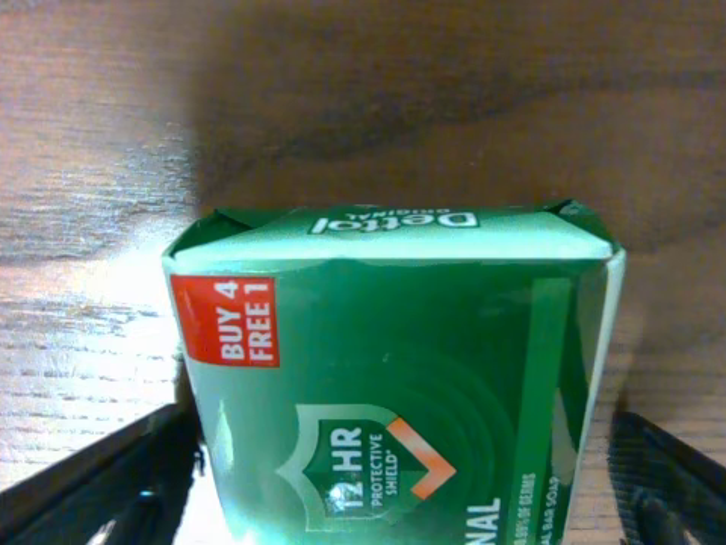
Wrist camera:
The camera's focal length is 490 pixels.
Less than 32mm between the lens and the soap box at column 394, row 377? no
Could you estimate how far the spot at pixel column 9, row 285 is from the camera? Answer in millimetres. 91mm
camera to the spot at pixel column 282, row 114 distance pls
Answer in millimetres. 75mm
